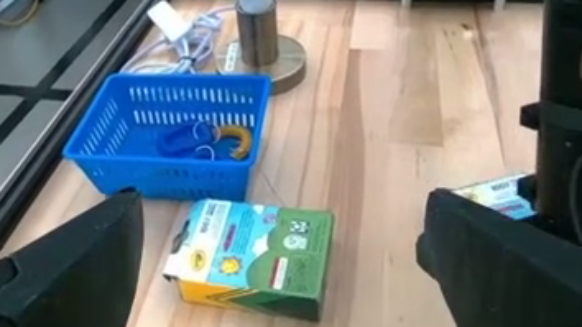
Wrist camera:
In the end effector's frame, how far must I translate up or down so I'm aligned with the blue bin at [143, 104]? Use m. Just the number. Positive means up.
-0.10
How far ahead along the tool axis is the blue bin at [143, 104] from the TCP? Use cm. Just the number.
38
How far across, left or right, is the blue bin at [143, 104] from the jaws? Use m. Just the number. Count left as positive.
0.10
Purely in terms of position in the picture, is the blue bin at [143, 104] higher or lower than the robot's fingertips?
higher
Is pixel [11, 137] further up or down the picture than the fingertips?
up
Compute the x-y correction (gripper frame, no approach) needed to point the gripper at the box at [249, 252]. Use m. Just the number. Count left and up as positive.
0.01, -0.15
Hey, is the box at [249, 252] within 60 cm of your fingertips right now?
yes
